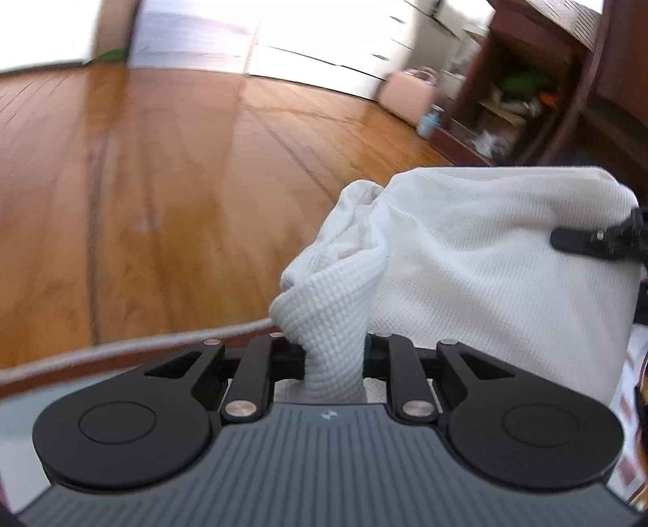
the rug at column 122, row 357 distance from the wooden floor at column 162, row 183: 243mm
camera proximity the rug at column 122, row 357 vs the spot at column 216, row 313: the rug at column 122, row 357
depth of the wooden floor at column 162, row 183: 335mm
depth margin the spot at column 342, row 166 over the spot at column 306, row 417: 521mm
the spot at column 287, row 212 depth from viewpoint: 385mm
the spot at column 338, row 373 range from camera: 96mm
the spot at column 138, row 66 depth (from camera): 713mm
